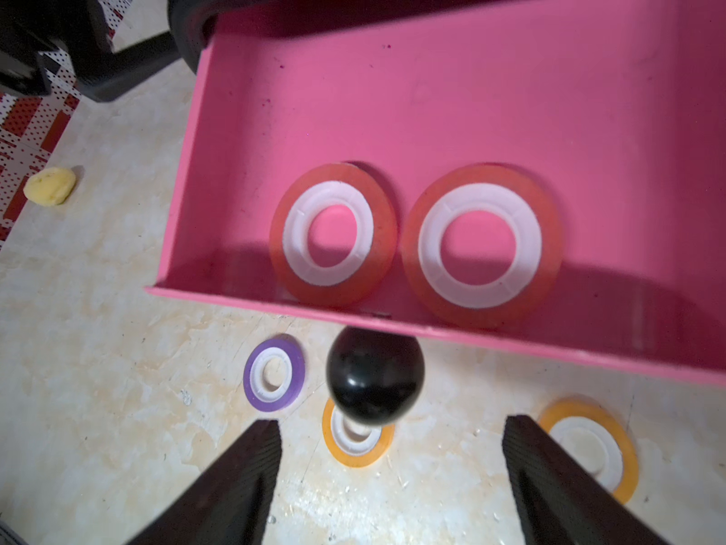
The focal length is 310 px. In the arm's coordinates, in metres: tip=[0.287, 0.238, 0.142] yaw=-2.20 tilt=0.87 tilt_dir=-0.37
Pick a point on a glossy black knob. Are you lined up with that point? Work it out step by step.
Glossy black knob: at (374, 362)
Going straight down, the gripper lands at: (444, 416)
Offset right in the picture ≈ -0.001 m
Offset up in the picture ≈ 0.022 m
Picture right, in the arm's axes = (cos(yaw), sin(yaw)) = (cos(-2.20), sin(-2.20)) = (-0.589, -0.808)
Picture up, in the arm's axes = (-sin(yaw), cos(yaw)) = (0.808, -0.589)
Move = offset right × picture right + offset up × picture up = -0.001 × (-0.589, -0.808) + 0.022 × (0.808, -0.589) = (0.018, -0.012) m
New position = tip + move = (0.287, 0.238) + (0.018, -0.012) = (0.305, 0.226) m
Length of the move = √(0.018² + (-0.012)²) = 0.022 m
Lined up (within 0.02 m)? 0.022 ≥ 0.02, so no
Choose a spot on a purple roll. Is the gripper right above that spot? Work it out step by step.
Purple roll: at (268, 400)
Going straight down, the gripper lands at: (444, 416)
Offset right in the picture ≈ -0.143 m
Offset up in the picture ≈ 0.007 m
Picture right, in the arm's axes = (cos(yaw), sin(yaw)) = (cos(-2.20), sin(-2.20)) = (-0.589, -0.808)
Picture up, in the arm's axes = (-sin(yaw), cos(yaw)) = (0.808, -0.589)
Move = offset right × picture right + offset up × picture up = -0.143 × (-0.589, -0.808) + 0.007 × (0.808, -0.589) = (0.090, 0.111) m
New position = tip + move = (0.287, 0.238) + (0.090, 0.111) = (0.377, 0.349) m
Length of the move = √(0.090² + 0.111²) = 0.143 m
Lined up (within 0.02 m)? 0.143 ≥ 0.02, so no
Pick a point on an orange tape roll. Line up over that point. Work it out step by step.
Orange tape roll: at (337, 184)
Going straight down, the gripper lands at: (444, 416)
Offset right in the picture ≈ -0.020 m
Offset up in the picture ≈ 0.087 m
Picture right, in the arm's axes = (cos(yaw), sin(yaw)) = (cos(-2.20), sin(-2.20)) = (-0.589, -0.808)
Picture up, in the arm's axes = (-sin(yaw), cos(yaw)) = (0.808, -0.589)
Move = offset right × picture right + offset up × picture up = -0.020 × (-0.589, -0.808) + 0.087 × (0.808, -0.589) = (0.082, -0.035) m
New position = tip + move = (0.287, 0.238) + (0.082, -0.035) = (0.369, 0.203) m
Length of the move = √(0.082² + (-0.035)²) = 0.089 m
Lined up before the move (within 0.02 m)? 0.089 ≥ 0.02, so no
